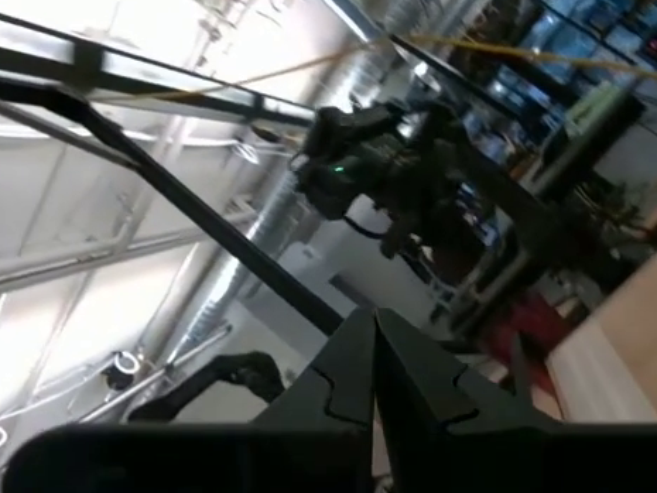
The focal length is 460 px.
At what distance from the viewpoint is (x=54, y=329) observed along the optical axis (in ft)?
13.744

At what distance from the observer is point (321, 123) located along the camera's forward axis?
0.600m

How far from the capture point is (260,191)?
5538 mm

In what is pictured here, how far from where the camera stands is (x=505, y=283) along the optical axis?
43.74 inches

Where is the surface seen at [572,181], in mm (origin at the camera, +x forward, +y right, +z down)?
(1081, 582, -155)

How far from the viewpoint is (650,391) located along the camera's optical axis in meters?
0.226

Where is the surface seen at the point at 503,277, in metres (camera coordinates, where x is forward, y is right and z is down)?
(1.128, 0.434, 0.077)

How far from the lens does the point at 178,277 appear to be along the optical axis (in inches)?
211.57

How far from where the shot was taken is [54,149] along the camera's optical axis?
10.544ft

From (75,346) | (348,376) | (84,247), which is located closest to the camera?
(348,376)

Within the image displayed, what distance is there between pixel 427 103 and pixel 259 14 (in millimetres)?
3601

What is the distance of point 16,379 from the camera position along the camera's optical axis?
4.117 m

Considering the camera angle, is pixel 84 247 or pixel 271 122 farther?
pixel 84 247

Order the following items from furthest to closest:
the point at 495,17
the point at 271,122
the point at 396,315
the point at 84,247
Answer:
the point at 495,17, the point at 84,247, the point at 271,122, the point at 396,315

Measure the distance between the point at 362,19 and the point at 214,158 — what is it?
201.8 cm

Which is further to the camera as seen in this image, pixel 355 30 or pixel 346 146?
pixel 355 30

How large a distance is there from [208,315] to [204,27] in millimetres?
3269

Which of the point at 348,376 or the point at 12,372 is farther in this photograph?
the point at 12,372

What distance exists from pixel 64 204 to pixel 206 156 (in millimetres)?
1359

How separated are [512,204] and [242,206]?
491.7cm

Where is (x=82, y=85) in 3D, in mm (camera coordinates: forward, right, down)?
(1773, -947, -621)

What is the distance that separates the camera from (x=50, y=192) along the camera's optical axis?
3.347m

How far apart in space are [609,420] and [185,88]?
2.333 metres
